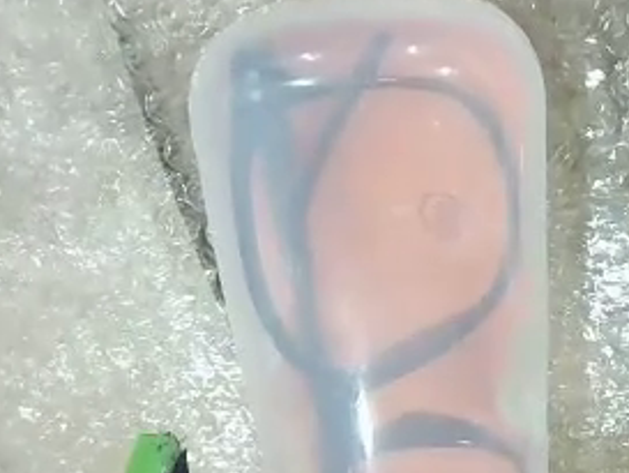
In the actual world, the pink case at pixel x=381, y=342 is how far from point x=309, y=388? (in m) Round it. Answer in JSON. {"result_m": 0.02}
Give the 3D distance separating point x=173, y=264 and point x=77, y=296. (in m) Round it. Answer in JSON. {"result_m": 0.03}
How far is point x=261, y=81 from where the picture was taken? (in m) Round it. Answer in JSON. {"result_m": 0.15}
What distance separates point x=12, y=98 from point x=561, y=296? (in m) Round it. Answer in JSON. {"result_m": 0.13}
